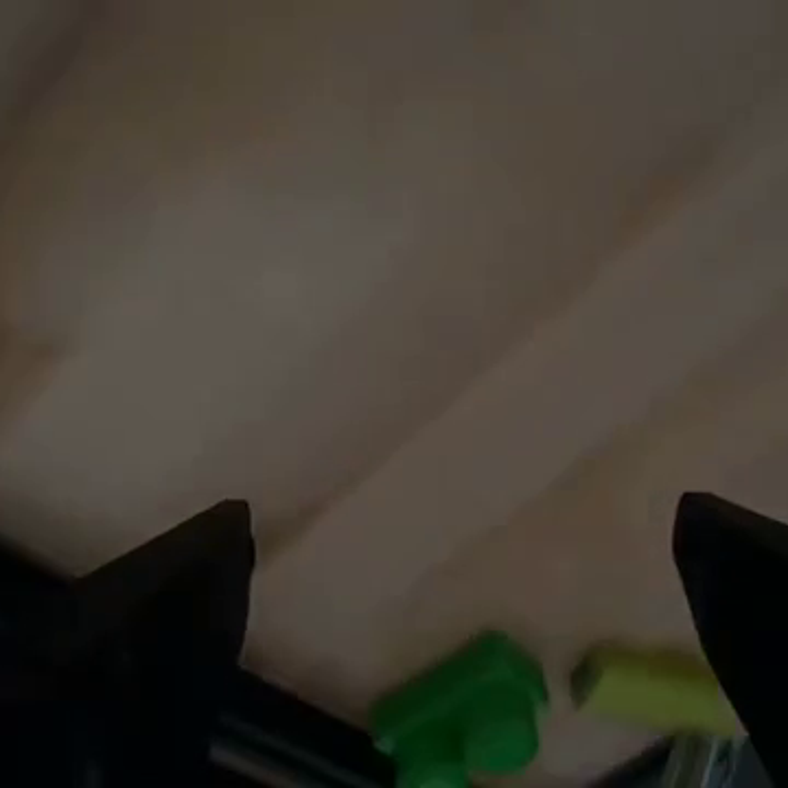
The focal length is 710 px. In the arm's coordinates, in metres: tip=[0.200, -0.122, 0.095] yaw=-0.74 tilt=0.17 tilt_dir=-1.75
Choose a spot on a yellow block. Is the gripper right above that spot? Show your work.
Yellow block: at (653, 684)
Spot straight below the gripper: (412, 298)
Gap right in the image ≈ 0.095 m
Gap up in the image ≈ -0.161 m
Image right, in the arm's axes = (cos(yaw), sin(yaw)) = (cos(-0.74), sin(-0.74)) = (0.738, -0.674)
Image up, in the arm's axes = (-sin(yaw), cos(yaw)) = (0.674, 0.738)
Move = gap right * image right + gap up * image up = 0.095 * (0.738, -0.674) + (-0.161) * (0.674, 0.738) = (-0.038, -0.183) m
New position = tip + move = (0.200, -0.122) + (-0.038, -0.183) = (0.162, -0.305) m
Distance to move = sqrt((-0.038)^2 + (-0.183)^2) = 0.187 m
Lined up (within 0.02 m)? 0.187 >= 0.02, so no
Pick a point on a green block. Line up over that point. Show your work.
Green block: at (456, 705)
Spot straight below the gripper: (412, 298)
Gap right in the image ≈ 0.014 m
Gap up in the image ≈ -0.149 m
Image right, in the arm's axes = (cos(yaw), sin(yaw)) = (cos(-0.74), sin(-0.74)) = (0.738, -0.674)
Image up, in the arm's axes = (-sin(yaw), cos(yaw)) = (0.674, 0.738)
Move = gap right * image right + gap up * image up = 0.014 * (0.738, -0.674) + (-0.149) * (0.674, 0.738) = (-0.090, -0.119) m
New position = tip + move = (0.200, -0.122) + (-0.090, -0.119) = (0.110, -0.241) m
Distance to move = sqrt((-0.090)^2 + (-0.119)^2) = 0.149 m
Lined up before the move (within 0.02 m)? 0.149 >= 0.02, so no
